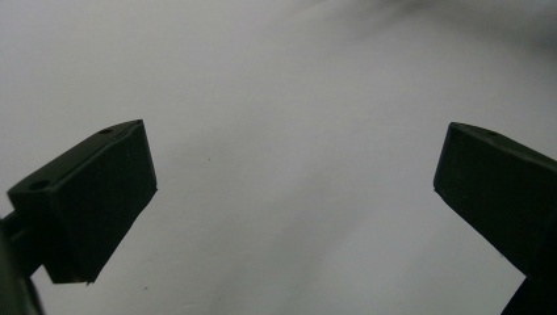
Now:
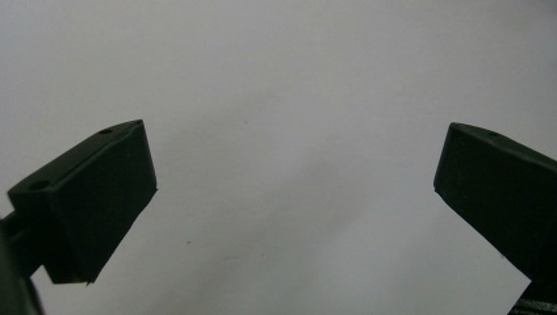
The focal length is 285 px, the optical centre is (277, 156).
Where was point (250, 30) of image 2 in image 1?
[219, 64]
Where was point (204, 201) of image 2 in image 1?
[164, 243]
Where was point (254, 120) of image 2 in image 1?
[219, 156]
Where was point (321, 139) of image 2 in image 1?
[285, 173]
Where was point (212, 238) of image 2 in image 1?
[170, 282]
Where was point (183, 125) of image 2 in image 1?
hidden
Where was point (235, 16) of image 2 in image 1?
[206, 51]
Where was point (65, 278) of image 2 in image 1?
on the gripper
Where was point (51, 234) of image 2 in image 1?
on the gripper
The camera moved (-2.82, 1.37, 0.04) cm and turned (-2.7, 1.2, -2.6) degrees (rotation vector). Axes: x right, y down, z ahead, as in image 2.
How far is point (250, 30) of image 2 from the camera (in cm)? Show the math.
Same point in image 1: (219, 64)
Lens distortion: small
Corrected for the turn = (219, 64) rotated by (2.7, -1.2, 2.6) degrees = (216, 46)
Disparity in x = 216 - 250 = -34 px
Pixels from centre = 216 - 277 = -61 px
Depth = (focal length · move right - pixels from centre · move ahead) / disparity = (285 · (-2.82) - (-61) · 0.04) / (-34) = (-803.7 - (-2.44)) / (-34) = -801.26 / (-34) = 23.6 cm
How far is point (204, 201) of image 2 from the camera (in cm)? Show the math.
Same point in image 1: (164, 243)
Lens distortion: small
Corrected for the turn = (164, 243) rotated by (2.7, -1.2, 2.6) degrees = (155, 224)
Disparity in x = 155 - 204 = -49 px
Pixels from centre = 155 - 277 = -122 px
Depth = (focal length · move right - pixels from centre · move ahead) / disparity = (285 · (-2.82) - (-122) · 0.04) / (-49) = (-803.7 - (-4.88)) / (-49) = -798.82 / (-49) = 16.3 cm
